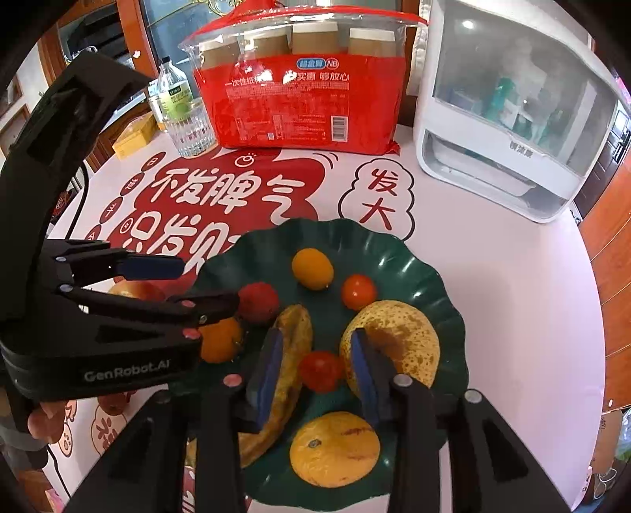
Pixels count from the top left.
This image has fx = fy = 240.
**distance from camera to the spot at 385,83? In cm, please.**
Approximately 22 cm

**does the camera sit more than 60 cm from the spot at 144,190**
No

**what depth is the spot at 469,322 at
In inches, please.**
Approximately 7 in

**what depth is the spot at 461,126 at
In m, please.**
Approximately 0.19 m

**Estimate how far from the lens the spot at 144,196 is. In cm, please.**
Approximately 31 cm

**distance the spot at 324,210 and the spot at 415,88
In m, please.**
Approximately 0.27 m

